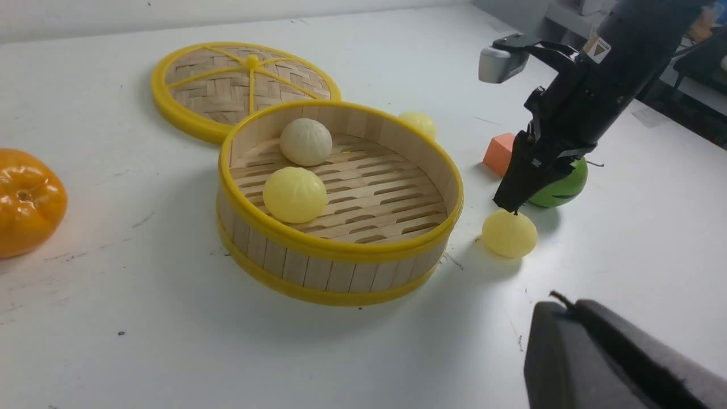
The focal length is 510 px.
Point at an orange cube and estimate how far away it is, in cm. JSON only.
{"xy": [499, 153], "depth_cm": 63.3}
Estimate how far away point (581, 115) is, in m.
0.396
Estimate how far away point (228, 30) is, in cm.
81.0
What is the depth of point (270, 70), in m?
0.646
